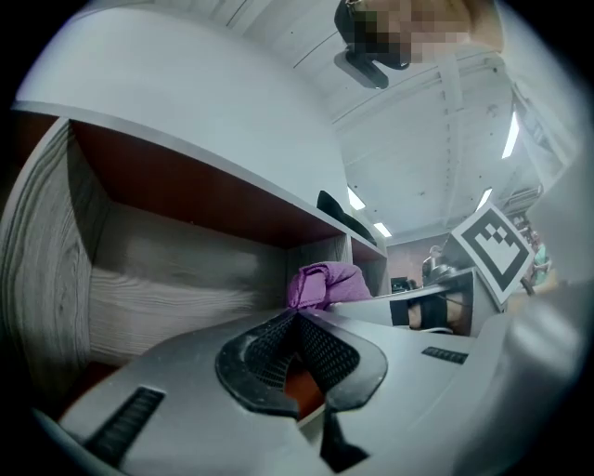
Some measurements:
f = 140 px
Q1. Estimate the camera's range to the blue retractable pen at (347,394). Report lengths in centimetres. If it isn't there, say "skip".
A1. skip

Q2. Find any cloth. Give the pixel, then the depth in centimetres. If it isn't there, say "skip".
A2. (325,284), 13 centimeters

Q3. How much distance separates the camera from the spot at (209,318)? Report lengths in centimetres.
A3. 16

